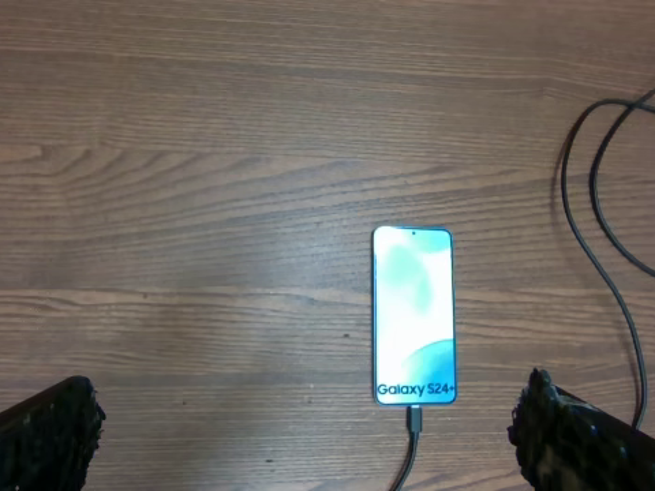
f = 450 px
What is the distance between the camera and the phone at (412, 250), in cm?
41.0

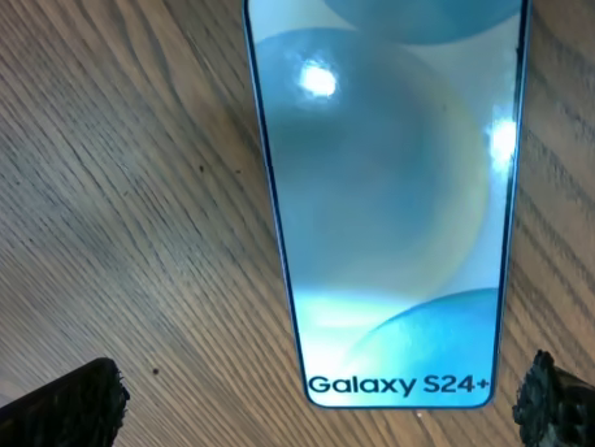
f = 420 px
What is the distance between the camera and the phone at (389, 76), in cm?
11.7

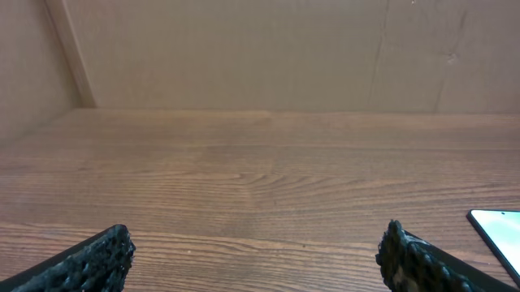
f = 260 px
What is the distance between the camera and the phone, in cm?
30.2

